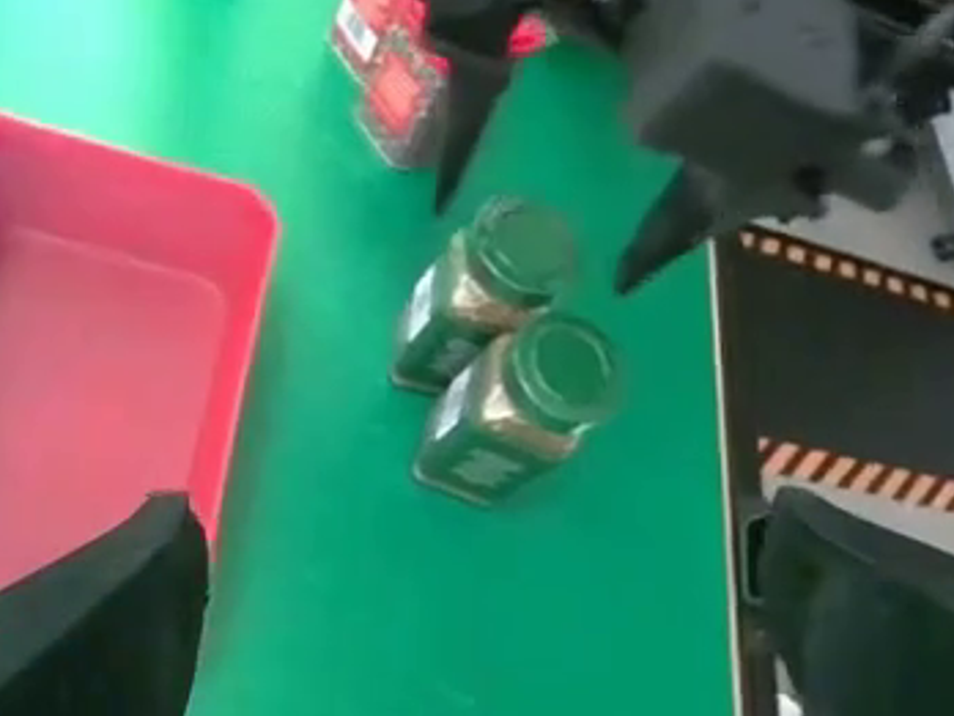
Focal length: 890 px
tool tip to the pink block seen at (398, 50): 0.361 metres
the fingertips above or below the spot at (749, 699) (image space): above
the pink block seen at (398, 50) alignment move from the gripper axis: 0.012 metres to the left, 0.061 metres up
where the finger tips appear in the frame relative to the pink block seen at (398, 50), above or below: below
